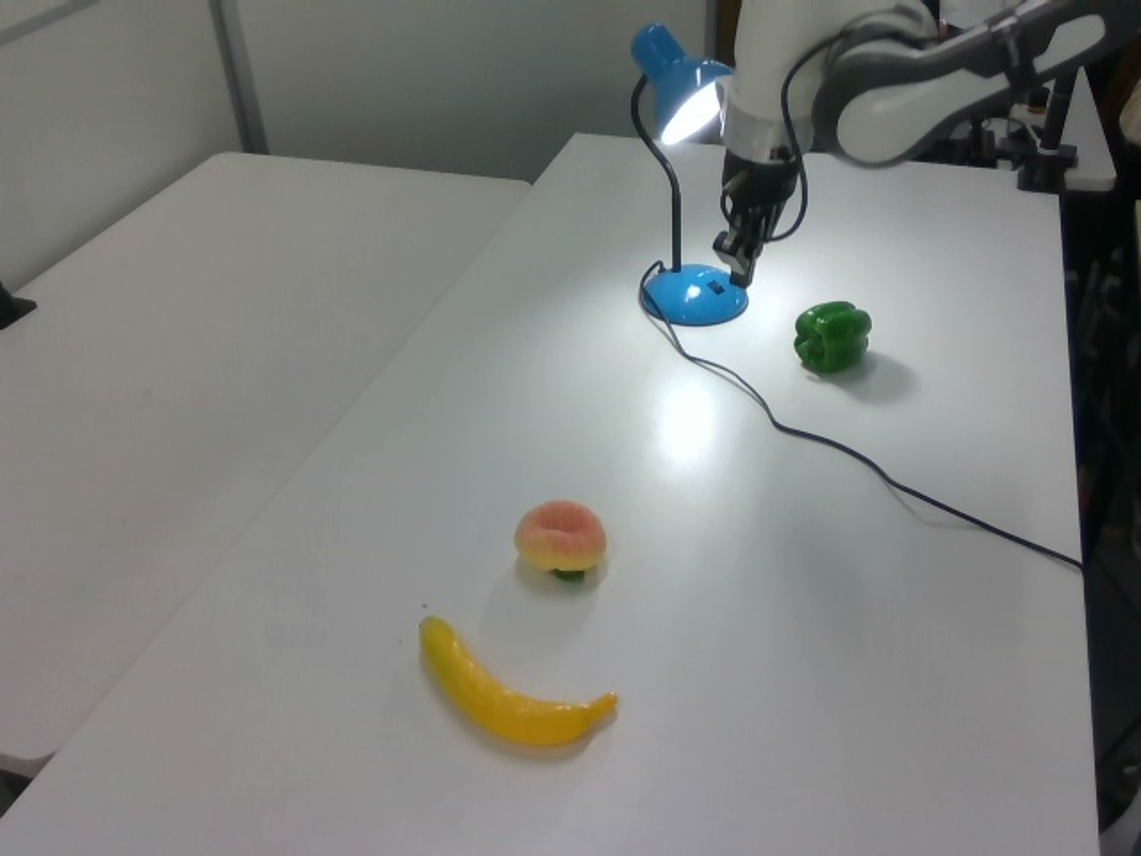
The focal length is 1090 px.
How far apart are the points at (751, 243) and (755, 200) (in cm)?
6.9
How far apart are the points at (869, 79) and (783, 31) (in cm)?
10.3
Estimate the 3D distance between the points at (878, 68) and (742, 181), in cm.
21.1
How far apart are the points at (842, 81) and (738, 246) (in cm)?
23.6
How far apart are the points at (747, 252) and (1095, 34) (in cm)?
39.7
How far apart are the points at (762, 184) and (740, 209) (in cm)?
3.7
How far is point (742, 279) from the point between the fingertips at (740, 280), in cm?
2.2
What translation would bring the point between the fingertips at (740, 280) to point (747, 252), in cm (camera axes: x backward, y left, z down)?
5.2, 0.1, -2.3
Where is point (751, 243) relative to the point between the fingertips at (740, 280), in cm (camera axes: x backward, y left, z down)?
6.4, -0.1, -3.0
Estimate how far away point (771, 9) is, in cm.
91.9
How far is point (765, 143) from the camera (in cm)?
100.7
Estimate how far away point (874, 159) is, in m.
0.902
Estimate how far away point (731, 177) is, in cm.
106.2
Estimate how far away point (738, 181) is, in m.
1.057
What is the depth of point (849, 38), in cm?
91.3
